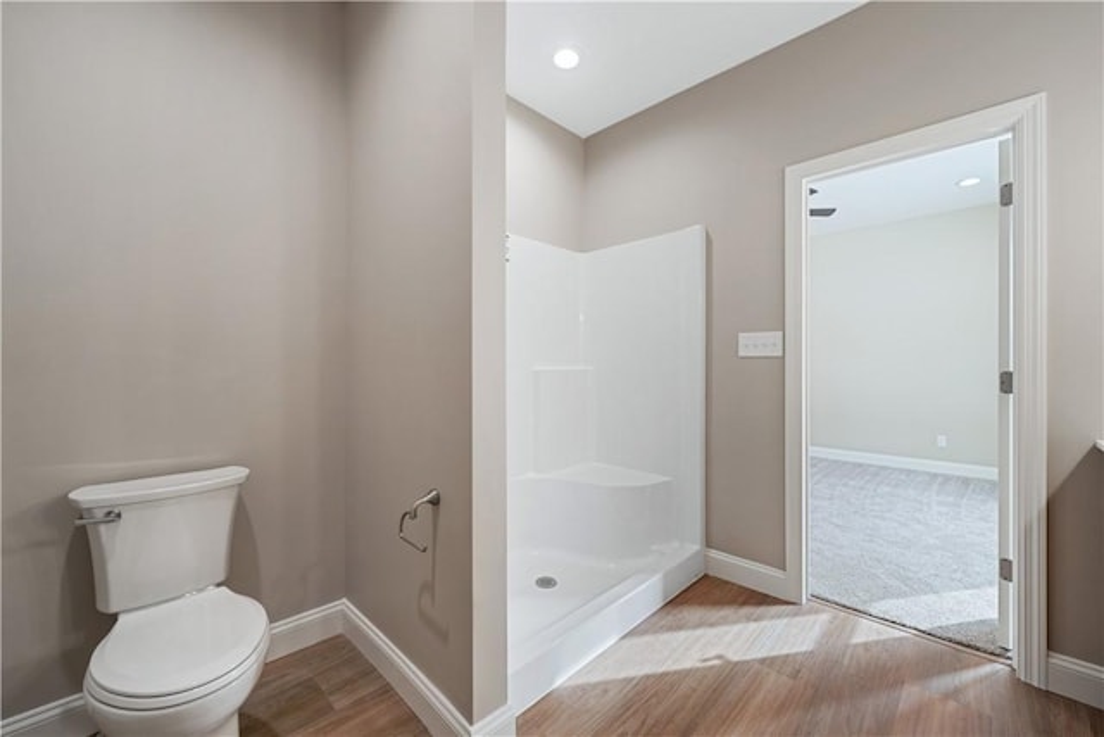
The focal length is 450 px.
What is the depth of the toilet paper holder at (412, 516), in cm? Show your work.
Endpoints: (433, 488), (416, 551)
Real size ≈ 20.2 cm
Size in pixels = √((433 - 416)² + (551 - 488)²) = 65 px
Distance from the camera = focal length × real size / size in pixels = 450 × 20.2 / 65 = 139.8 cm
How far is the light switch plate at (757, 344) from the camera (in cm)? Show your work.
Endpoints: (737, 344), (783, 344)
Real size ≈ 23.3 cm
Size in pixels = 783 - 737 = 46 px
Distance from the camera = focal length × real size / size in pixels = 450 × 23.3 / 46 = 227.9 cm
